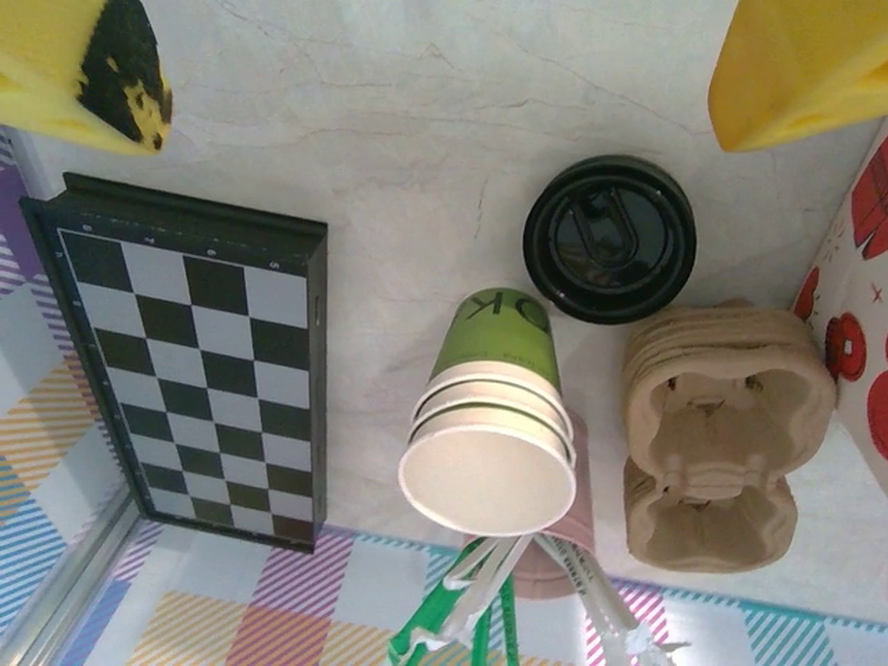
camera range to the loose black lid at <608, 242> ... 30.8 centimetres
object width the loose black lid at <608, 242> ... 9.1 centimetres
